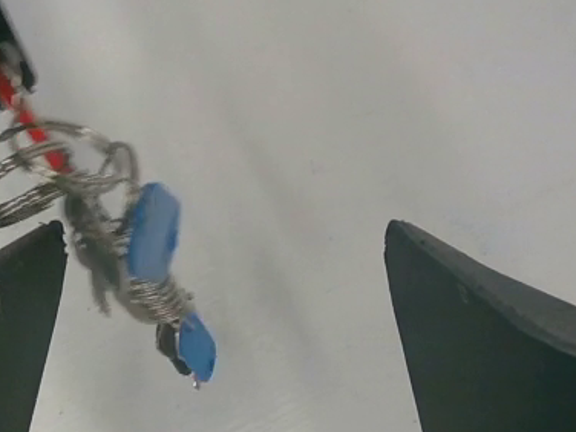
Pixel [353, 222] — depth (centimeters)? 38.0 centimetres
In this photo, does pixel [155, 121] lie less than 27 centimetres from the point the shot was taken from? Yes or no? no
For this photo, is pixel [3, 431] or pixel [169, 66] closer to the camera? pixel [3, 431]
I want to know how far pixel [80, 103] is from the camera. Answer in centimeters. 36.9 centimetres
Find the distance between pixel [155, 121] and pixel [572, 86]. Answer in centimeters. 28.8 centimetres
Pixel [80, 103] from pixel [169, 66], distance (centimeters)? 6.3 centimetres
